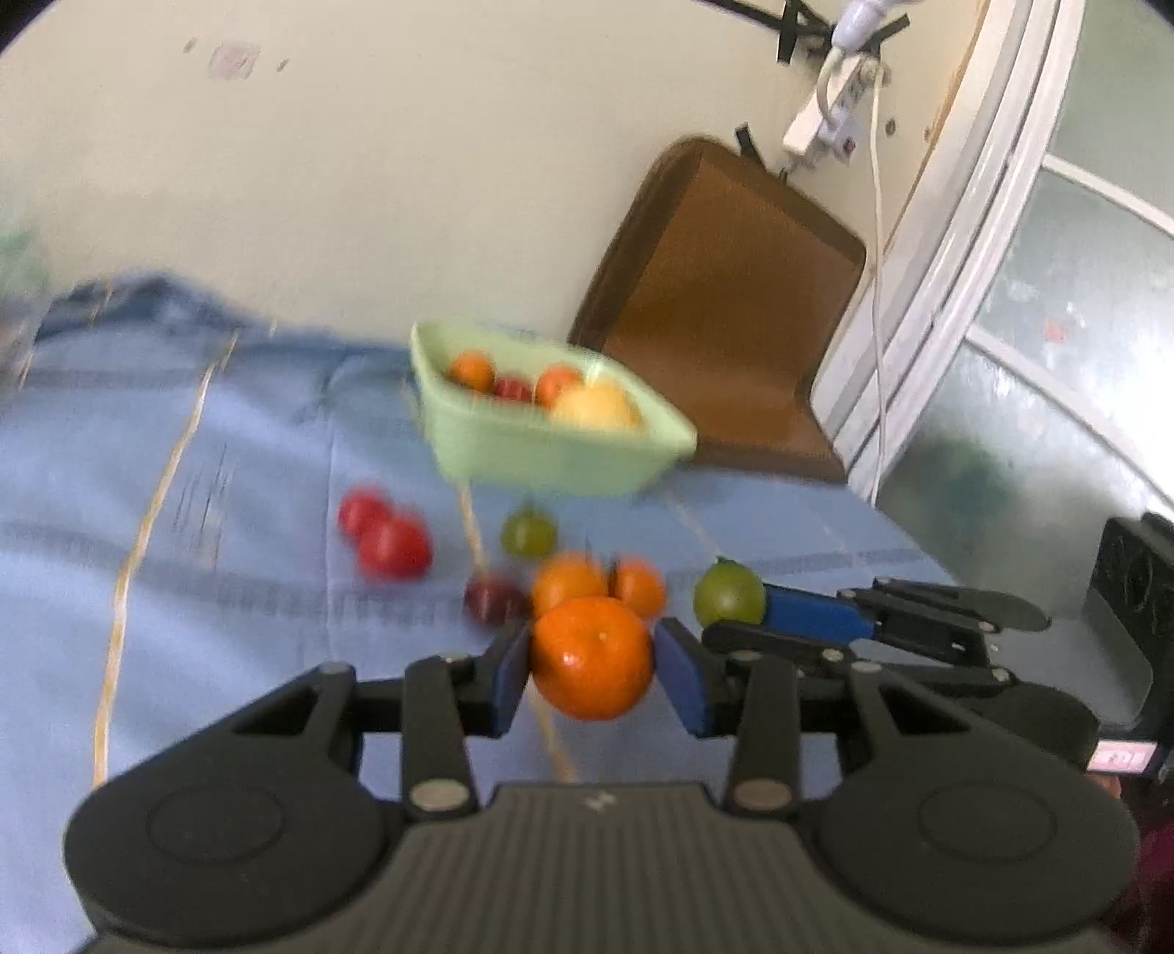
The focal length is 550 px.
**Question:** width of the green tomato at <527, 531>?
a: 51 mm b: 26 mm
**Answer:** b: 26 mm

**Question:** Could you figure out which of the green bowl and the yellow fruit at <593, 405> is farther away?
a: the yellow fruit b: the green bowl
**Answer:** a: the yellow fruit

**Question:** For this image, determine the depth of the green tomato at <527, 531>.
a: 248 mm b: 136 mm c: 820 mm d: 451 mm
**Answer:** a: 248 mm

